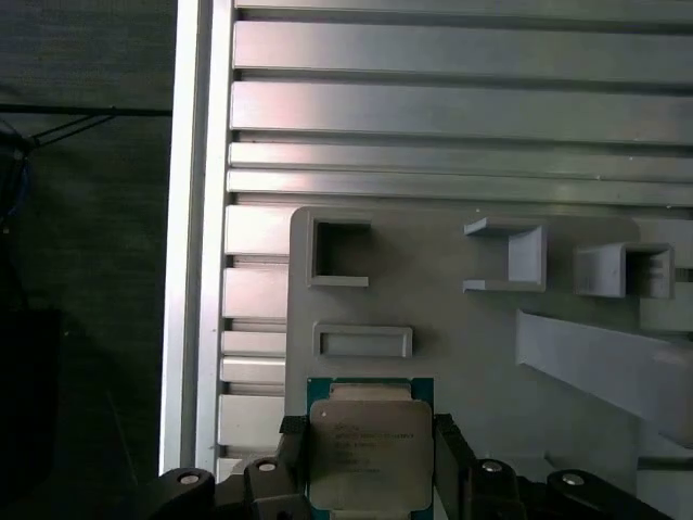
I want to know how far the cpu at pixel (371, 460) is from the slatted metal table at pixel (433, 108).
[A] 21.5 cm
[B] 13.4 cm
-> [A] 21.5 cm
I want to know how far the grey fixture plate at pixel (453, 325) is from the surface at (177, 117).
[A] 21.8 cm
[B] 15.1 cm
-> [A] 21.8 cm
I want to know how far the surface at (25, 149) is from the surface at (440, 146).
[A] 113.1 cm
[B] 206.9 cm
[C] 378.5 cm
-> [A] 113.1 cm
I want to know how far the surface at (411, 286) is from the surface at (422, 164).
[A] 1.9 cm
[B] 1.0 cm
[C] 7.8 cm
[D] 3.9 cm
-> [C] 7.8 cm
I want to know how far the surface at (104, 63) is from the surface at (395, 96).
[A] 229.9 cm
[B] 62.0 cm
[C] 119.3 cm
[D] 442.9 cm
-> [C] 119.3 cm
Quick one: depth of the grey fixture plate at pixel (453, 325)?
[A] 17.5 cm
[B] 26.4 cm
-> [B] 26.4 cm
